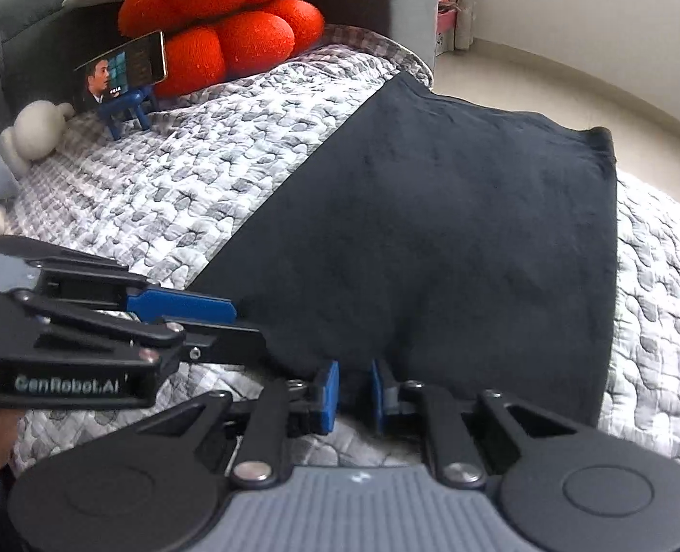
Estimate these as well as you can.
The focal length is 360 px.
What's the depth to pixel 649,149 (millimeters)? 1078 mm.
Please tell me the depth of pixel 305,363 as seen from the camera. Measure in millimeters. 180 mm.
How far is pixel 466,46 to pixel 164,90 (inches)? 74.8 in.
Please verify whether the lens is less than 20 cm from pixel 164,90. No.
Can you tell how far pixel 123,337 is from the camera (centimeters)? 11.0 cm.
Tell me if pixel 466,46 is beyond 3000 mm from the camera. No.
